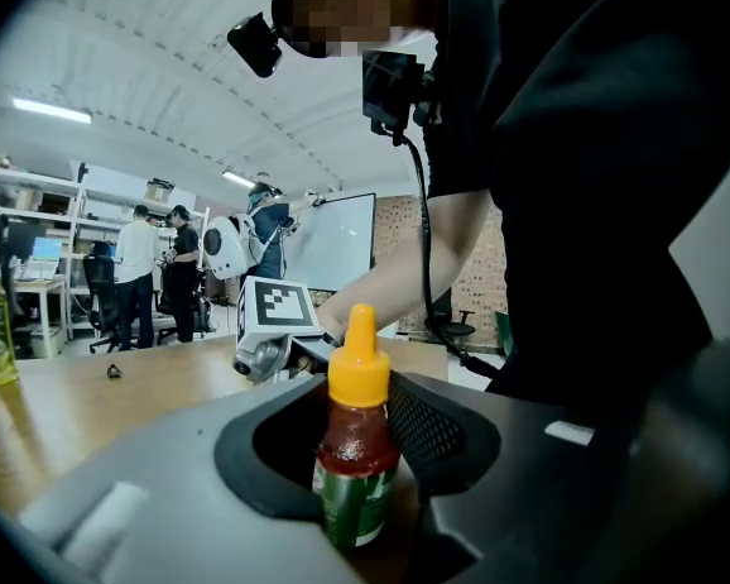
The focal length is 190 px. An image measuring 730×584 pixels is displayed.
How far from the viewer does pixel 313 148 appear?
247.0 cm

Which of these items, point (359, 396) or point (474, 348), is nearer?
point (359, 396)

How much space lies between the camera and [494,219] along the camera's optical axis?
2.589m

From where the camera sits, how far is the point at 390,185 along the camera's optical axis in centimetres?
325.1

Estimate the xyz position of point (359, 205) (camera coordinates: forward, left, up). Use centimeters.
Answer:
(162.6, 4.8, 78.5)

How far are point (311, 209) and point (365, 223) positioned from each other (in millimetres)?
683

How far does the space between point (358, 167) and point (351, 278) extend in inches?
98.41

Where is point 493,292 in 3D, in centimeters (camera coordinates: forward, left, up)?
(261.4, -195.0, -2.4)

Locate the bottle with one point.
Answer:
[359, 450]

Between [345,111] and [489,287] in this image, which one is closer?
[345,111]

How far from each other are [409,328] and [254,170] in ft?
13.328

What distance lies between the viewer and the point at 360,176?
3.306 m

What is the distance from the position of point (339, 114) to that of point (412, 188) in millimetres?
1776

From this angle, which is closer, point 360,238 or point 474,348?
point 360,238

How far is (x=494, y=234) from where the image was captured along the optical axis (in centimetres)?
259.6

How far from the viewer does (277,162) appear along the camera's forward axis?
276.4 centimetres

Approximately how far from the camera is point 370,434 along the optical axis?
0.266 ft

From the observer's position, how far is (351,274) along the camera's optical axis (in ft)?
5.443
